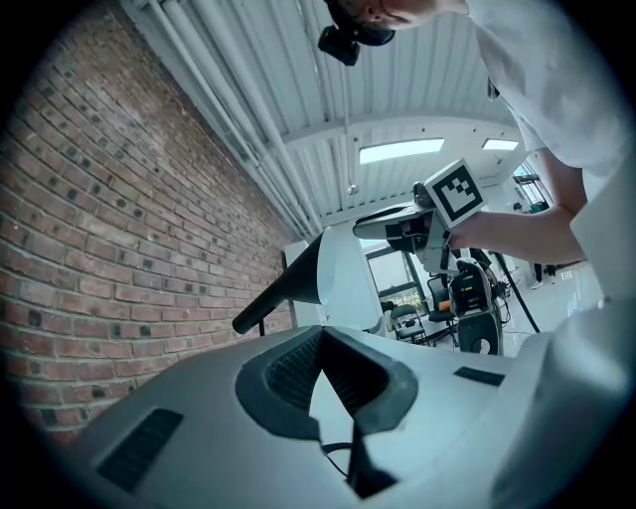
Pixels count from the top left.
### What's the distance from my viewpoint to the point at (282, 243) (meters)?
1.94 m

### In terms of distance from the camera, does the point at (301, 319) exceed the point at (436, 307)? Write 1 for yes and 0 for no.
0

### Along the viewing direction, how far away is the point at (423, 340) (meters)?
2.05 m

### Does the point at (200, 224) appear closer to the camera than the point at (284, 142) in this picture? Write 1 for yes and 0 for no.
1

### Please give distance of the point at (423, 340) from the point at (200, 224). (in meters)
3.27 m

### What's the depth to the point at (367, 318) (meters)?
2.39 m

